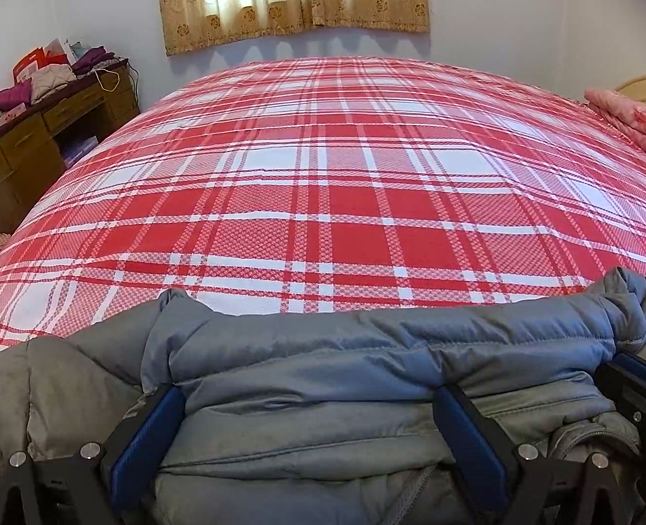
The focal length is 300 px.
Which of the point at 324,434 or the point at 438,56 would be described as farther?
the point at 438,56

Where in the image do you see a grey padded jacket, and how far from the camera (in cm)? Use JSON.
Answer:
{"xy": [304, 402], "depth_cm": 8.9}

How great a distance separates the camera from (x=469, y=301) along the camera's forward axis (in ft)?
0.45

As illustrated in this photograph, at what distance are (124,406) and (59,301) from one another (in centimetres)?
11.2

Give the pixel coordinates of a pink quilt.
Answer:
(637, 127)

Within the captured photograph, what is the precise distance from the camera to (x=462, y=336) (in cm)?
10.4

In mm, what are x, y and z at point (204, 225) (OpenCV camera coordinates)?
(-75, -25, 183)

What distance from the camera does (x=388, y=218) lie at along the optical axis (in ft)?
0.60

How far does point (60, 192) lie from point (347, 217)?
0.38 meters

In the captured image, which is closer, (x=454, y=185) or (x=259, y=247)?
(x=259, y=247)

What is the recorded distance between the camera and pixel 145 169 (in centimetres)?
26.1

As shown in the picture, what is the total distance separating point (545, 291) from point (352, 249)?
11.5 centimetres

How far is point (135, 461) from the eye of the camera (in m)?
0.06

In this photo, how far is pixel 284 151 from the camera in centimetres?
25.5

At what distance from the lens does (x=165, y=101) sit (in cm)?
56.4

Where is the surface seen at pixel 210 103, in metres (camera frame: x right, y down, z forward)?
(-0.189, -0.283, 0.449)

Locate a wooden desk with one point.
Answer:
(43, 138)

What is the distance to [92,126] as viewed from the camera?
125.1cm

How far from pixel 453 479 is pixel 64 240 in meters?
0.30

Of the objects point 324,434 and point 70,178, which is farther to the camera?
point 70,178
